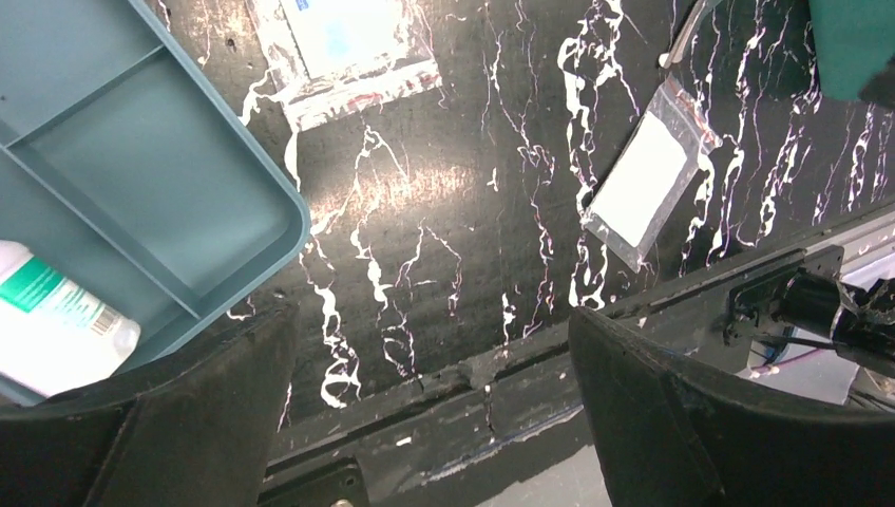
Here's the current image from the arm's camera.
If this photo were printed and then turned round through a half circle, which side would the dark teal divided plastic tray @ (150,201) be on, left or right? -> right
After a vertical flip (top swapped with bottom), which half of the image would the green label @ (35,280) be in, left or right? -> left
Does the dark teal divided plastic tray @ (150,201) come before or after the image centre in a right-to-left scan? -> after
